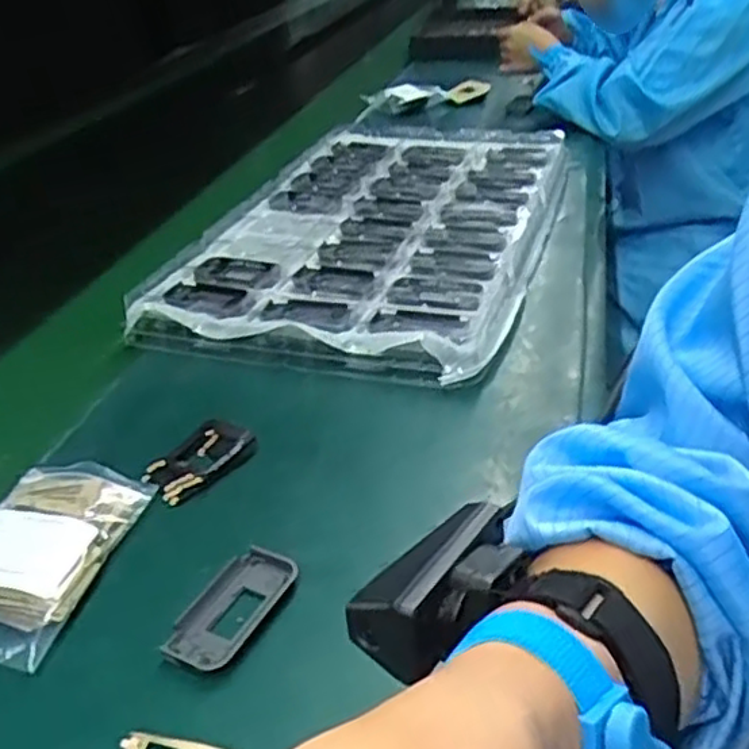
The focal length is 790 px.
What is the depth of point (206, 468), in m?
0.501
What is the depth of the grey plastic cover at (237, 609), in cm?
40.2
